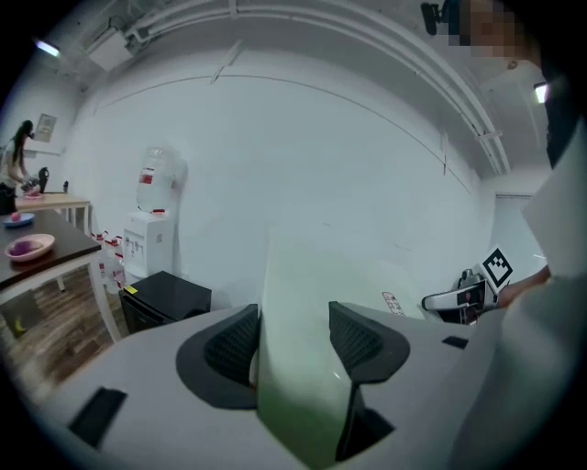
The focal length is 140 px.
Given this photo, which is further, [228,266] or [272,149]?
[228,266]

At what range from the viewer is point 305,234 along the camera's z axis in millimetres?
996

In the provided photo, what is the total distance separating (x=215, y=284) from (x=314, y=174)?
3.722ft

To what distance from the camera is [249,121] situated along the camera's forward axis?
0.83 m

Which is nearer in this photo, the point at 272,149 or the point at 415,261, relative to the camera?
the point at 272,149

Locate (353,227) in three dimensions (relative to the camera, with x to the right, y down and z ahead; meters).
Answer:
(0.468, -0.066, 1.015)

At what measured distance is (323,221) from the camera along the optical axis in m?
0.99

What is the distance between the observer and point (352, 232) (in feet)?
3.35

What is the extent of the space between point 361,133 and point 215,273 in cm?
161.5

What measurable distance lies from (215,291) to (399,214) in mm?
1698

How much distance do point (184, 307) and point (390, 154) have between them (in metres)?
1.81

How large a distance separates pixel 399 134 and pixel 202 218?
183.9cm

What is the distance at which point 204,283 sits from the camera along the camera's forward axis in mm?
999

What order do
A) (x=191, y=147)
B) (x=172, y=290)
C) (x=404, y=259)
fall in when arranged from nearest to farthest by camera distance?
(x=172, y=290), (x=191, y=147), (x=404, y=259)

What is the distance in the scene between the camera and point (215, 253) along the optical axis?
3.177 ft

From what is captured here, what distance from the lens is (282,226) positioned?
0.97 meters

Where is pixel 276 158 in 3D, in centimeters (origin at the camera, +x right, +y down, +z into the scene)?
(-11.4, -54.4, 89.4)

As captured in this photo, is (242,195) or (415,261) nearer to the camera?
(242,195)

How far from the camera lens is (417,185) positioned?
1005 millimetres

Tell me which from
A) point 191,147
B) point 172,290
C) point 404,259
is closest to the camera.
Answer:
point 172,290

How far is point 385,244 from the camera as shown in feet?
3.48

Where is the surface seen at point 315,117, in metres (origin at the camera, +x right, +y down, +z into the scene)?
(0.175, -0.895, 0.857)

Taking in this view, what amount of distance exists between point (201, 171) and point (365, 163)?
4.105 ft
